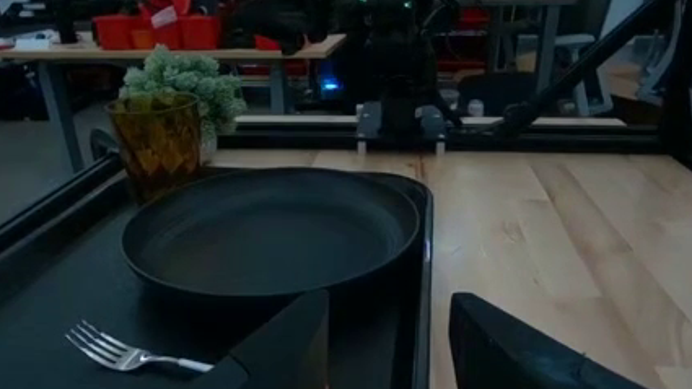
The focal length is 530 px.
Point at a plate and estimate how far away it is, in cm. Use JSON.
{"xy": [269, 233], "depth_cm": 50.2}
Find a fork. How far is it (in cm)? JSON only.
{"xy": [127, 357], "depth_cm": 34.5}
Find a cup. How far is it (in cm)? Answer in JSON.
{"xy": [160, 139], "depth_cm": 54.4}
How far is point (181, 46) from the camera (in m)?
2.082
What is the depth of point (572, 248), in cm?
47.6
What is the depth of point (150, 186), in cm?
56.3
